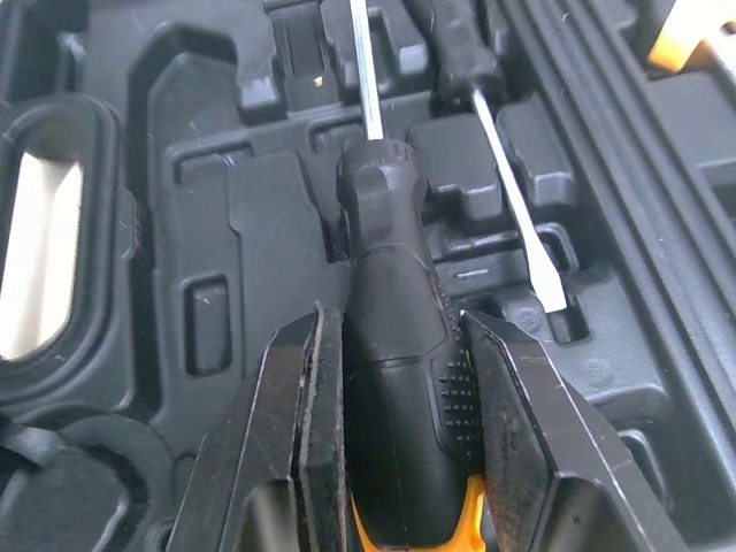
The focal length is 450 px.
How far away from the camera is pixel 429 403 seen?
0.077m

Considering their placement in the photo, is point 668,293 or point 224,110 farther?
point 224,110

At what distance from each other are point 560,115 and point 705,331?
0.224 ft

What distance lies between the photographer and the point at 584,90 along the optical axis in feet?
0.424

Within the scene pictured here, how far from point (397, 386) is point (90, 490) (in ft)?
0.284

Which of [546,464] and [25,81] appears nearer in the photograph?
[546,464]

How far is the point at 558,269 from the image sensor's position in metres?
0.128

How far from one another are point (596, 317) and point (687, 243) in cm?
2.9

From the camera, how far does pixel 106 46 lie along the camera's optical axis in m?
0.166

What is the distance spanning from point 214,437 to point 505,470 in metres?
0.043

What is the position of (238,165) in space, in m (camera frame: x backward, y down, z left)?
(-0.140, -0.035, 0.040)

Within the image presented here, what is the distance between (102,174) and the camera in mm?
136

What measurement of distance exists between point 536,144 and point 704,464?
88 millimetres

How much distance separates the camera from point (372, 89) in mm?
117

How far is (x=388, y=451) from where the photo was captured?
0.250ft

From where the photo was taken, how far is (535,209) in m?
0.127

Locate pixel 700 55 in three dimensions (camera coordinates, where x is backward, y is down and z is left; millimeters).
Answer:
(-133, -66, -99)

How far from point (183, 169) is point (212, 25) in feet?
0.185

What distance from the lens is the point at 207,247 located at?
137 mm

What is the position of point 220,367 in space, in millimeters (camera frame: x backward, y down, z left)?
(-126, 25, 41)

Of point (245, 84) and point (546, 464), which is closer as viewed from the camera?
point (546, 464)

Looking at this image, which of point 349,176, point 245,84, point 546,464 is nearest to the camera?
point 546,464

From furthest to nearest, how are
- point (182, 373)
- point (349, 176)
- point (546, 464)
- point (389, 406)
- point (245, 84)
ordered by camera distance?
point (245, 84)
point (182, 373)
point (349, 176)
point (389, 406)
point (546, 464)
